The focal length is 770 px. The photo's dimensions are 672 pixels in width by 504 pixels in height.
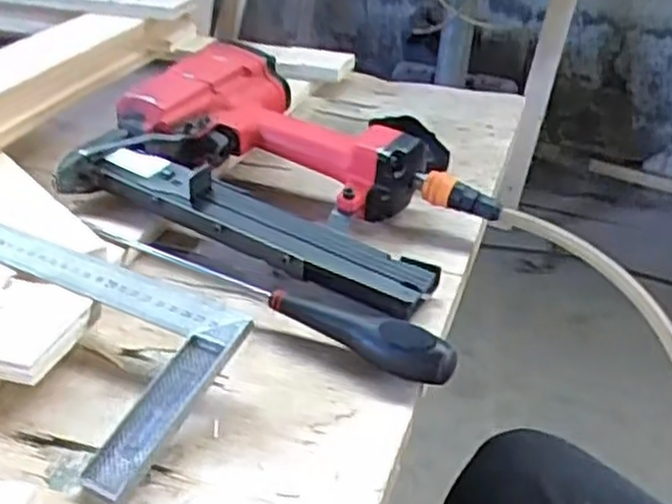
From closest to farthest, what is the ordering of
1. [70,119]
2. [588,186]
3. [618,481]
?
[618,481]
[70,119]
[588,186]

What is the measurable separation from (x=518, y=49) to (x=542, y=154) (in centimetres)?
36.8

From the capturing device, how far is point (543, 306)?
68.79 inches

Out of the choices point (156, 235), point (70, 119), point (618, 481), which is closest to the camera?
point (618, 481)

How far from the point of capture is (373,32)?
2.66m

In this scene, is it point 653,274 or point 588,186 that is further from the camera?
point 588,186

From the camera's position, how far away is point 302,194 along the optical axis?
69.6 centimetres

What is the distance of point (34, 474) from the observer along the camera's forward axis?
1.324ft

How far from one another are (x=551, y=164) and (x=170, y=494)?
1.97 m

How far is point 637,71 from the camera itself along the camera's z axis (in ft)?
6.16

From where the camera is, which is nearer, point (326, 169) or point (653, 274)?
point (326, 169)

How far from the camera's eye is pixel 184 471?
404 mm

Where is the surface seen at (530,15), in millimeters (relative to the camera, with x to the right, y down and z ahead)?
(572, -695, 2237)

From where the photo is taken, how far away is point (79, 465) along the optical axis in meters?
0.41

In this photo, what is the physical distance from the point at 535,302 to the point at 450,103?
0.96m

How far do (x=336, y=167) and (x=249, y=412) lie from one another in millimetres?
260

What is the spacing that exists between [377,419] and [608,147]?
1.86 metres

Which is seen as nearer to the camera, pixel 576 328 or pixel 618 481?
pixel 618 481

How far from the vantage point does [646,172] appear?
2032mm

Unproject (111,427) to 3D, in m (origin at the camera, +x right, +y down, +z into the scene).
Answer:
(-0.124, 0.098, 0.430)

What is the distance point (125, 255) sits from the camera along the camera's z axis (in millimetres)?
568

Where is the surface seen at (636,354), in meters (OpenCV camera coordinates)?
(0.623, 0.212, 1.571)

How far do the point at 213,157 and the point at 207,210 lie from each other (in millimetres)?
86
